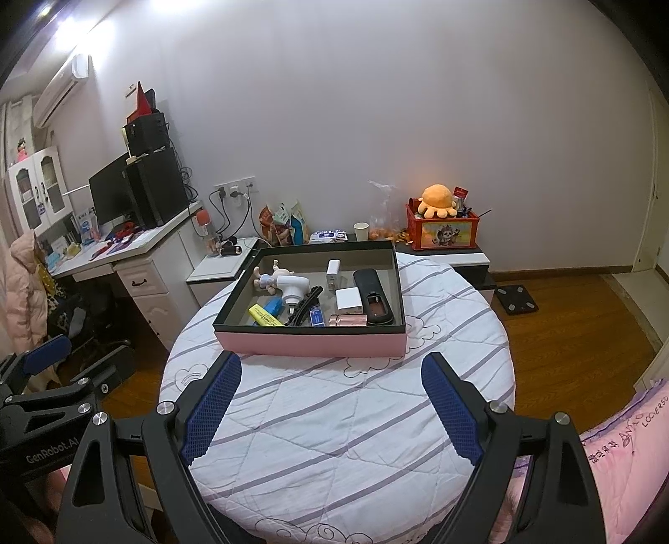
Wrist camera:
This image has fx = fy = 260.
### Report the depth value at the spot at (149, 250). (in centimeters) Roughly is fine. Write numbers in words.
Ninety-five centimetres

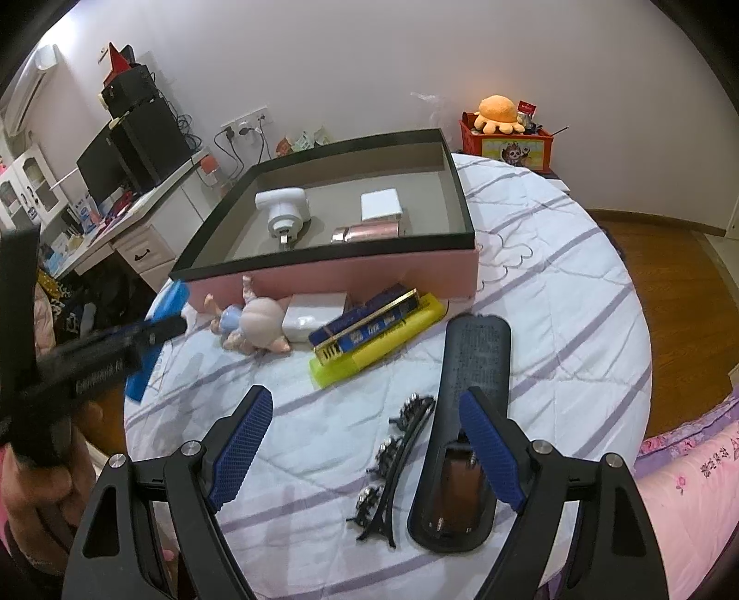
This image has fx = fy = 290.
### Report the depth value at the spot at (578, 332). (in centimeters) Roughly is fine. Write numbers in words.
Sixteen centimetres

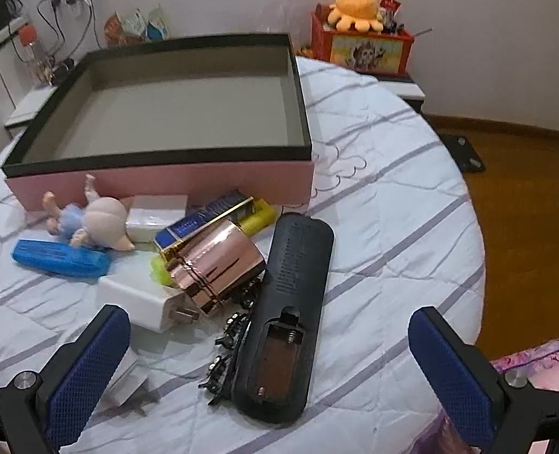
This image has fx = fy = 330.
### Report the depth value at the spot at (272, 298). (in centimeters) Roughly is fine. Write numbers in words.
Twenty-one centimetres

